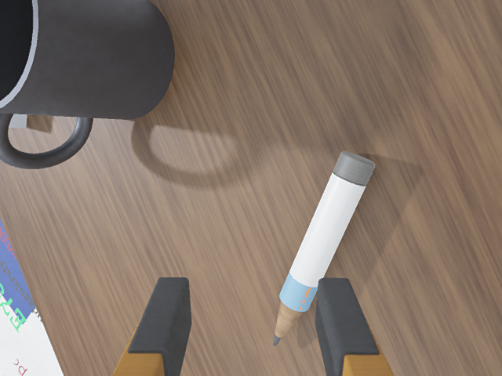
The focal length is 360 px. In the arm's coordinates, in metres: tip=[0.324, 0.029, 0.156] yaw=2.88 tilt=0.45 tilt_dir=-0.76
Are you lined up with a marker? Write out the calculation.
Marker: at (322, 238)
Going straight down, the gripper lands at: (310, 239)
Gap right in the picture ≈ 0.007 m
Gap up in the picture ≈ 0.002 m
Picture right, in the arm's axes = (cos(yaw), sin(yaw)) = (cos(2.88), sin(2.88)) = (-0.966, 0.259)
Picture up, in the arm's axes = (-sin(yaw), cos(yaw)) = (-0.259, -0.966)
Move = gap right · picture right + gap up · picture up = 0.007 · (-0.966, 0.259) + 0.002 · (-0.259, -0.966) = (-0.007, 0.000) m
Goal = tip + move = (0.324, 0.029) + (-0.007, 0.000) = (0.317, 0.029) m
Length of the move = √((-0.007)² + 0.000²) = 0.007 m
Lined up (within 0.02 m)? 0.007 < 0.02, so yes
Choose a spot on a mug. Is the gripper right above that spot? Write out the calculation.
Mug: at (80, 66)
Going straight down, the gripper lands at: (310, 239)
Gap right in the picture ≈ -0.101 m
Gap up in the picture ≈ 0.088 m
Picture right, in the arm's axes = (cos(yaw), sin(yaw)) = (cos(2.88), sin(2.88)) = (-0.966, 0.259)
Picture up, in the arm's axes = (-sin(yaw), cos(yaw)) = (-0.259, -0.966)
Move = gap right · picture right + gap up · picture up = -0.101 · (-0.966, 0.259) + 0.088 · (-0.259, -0.966) = (0.075, -0.111) m
Goal = tip + move = (0.324, 0.029) + (0.075, -0.111) = (0.399, -0.082) m
Length of the move = √(0.075² + (-0.111)²) = 0.134 m
Lined up (within 0.02 m)? 0.134 ≥ 0.02, so no
